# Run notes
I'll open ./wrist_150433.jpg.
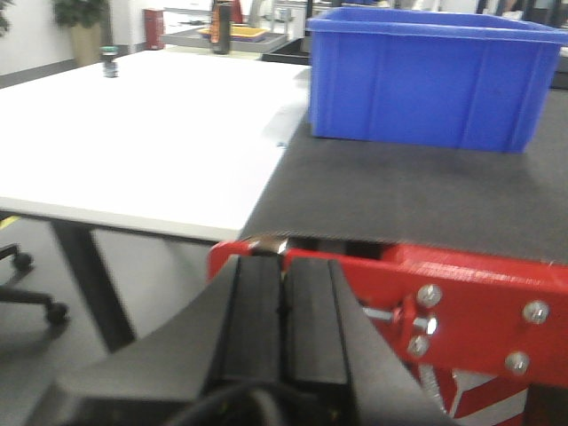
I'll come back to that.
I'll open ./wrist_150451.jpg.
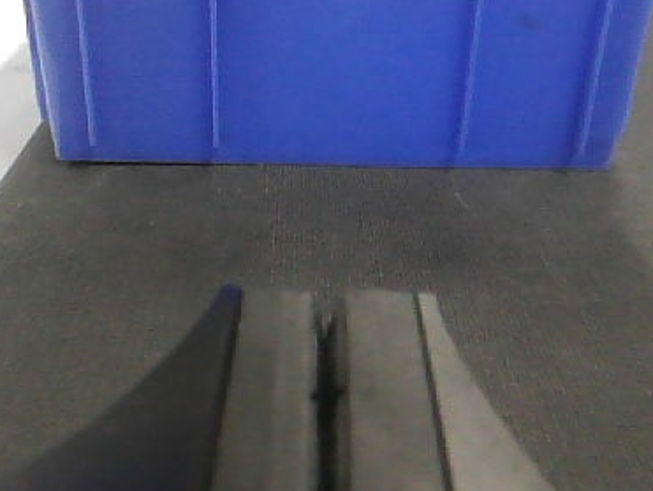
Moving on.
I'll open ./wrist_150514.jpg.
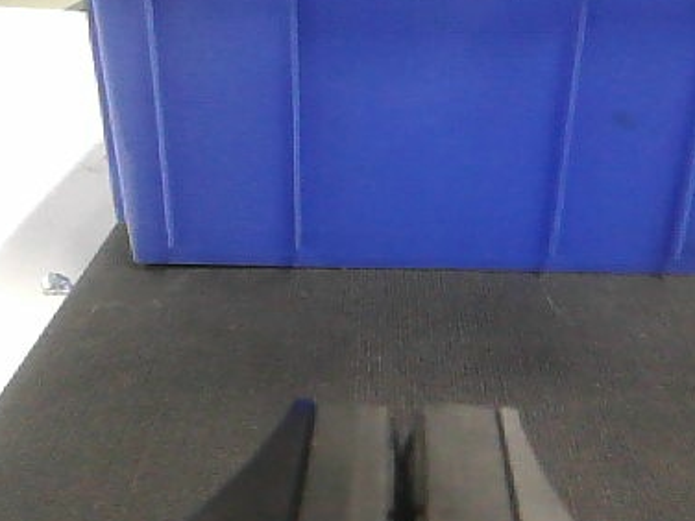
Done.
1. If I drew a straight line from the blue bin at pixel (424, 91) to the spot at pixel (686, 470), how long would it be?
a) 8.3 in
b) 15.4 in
a
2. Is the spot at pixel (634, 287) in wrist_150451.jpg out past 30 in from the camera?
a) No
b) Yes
a
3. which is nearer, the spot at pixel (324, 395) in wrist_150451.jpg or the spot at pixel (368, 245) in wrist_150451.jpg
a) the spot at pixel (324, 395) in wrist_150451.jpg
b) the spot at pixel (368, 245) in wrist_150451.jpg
a
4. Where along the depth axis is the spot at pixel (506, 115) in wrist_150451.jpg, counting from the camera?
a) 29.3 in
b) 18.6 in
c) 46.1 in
b
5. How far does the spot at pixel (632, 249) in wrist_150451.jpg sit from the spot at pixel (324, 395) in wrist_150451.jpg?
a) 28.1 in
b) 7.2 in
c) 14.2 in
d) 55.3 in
c
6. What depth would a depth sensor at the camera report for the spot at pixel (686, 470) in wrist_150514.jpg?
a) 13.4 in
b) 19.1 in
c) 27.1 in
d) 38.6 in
a
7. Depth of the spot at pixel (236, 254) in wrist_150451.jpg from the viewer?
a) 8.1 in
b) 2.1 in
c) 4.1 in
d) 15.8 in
d
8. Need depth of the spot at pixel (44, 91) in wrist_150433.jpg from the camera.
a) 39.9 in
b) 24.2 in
a
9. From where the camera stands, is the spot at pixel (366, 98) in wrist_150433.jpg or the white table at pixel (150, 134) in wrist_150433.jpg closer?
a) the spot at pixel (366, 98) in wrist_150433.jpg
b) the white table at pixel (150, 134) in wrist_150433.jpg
a
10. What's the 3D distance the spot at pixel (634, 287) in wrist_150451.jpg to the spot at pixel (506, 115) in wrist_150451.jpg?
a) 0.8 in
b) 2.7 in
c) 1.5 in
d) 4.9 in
d
